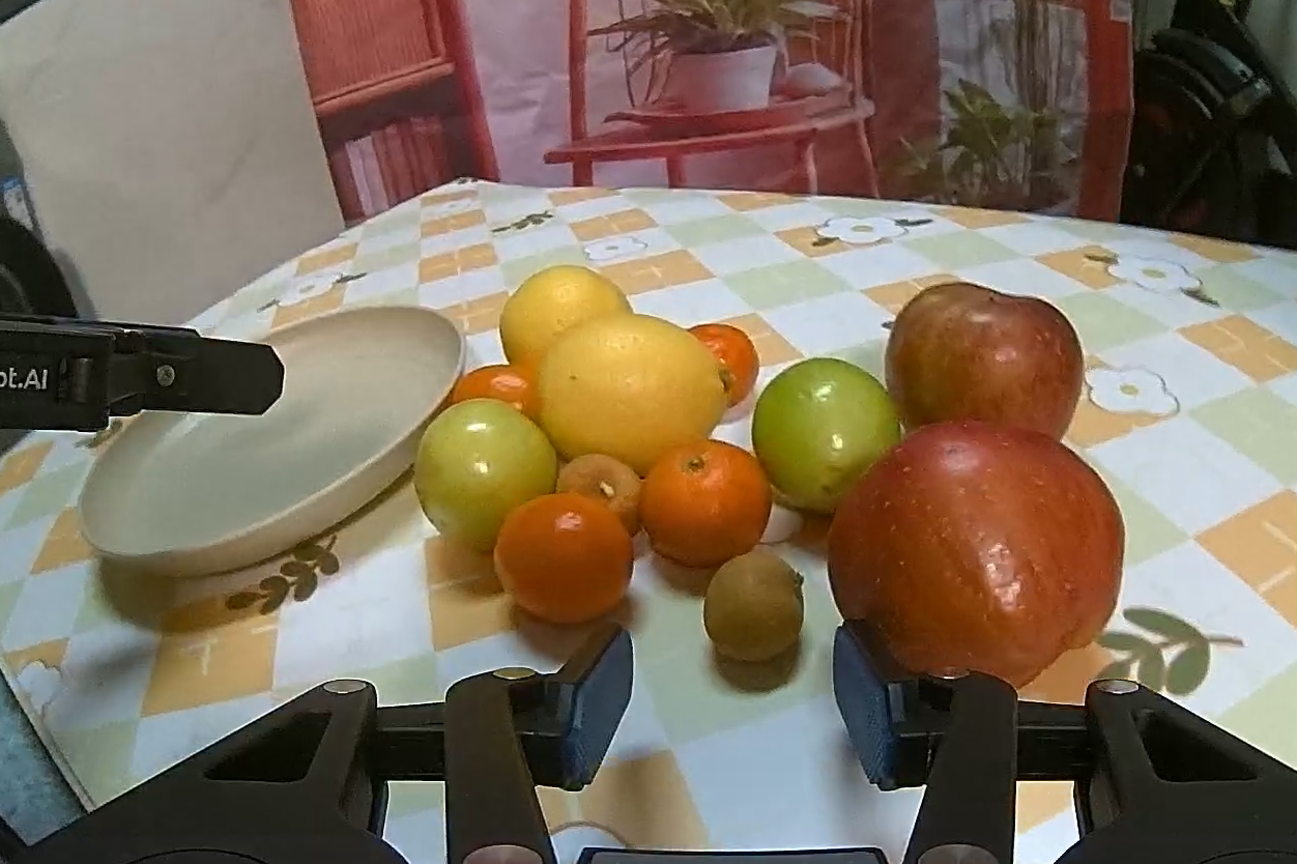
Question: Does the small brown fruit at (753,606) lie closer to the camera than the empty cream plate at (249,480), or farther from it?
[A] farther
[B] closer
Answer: [B] closer

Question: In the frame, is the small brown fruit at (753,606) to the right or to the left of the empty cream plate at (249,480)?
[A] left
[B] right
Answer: [B] right

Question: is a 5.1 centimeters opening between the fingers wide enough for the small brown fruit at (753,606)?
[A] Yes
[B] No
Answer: [A] Yes

